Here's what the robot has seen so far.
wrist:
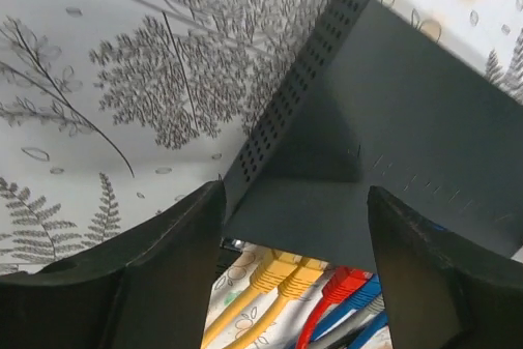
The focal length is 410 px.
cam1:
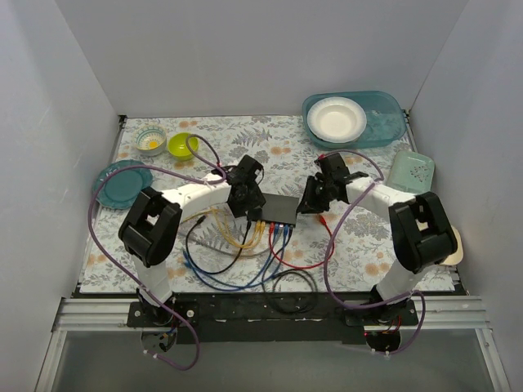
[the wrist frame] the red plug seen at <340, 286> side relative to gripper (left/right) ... Right
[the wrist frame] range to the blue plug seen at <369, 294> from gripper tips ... 10 centimetres
